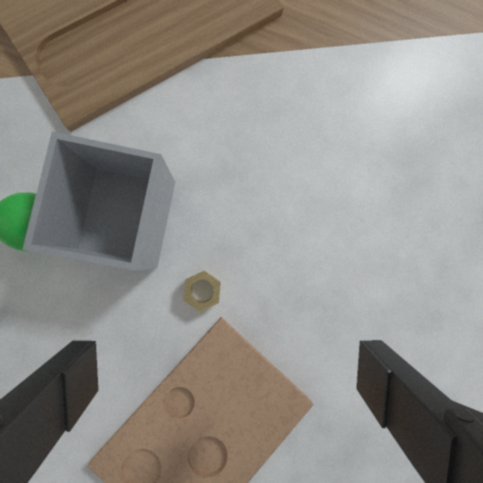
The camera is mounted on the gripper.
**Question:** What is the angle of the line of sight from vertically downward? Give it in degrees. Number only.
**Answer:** 6

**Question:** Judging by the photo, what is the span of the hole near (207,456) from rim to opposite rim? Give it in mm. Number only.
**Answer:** 28

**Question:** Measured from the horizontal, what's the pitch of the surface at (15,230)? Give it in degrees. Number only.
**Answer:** 25

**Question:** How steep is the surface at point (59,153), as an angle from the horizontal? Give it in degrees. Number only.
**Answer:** 90

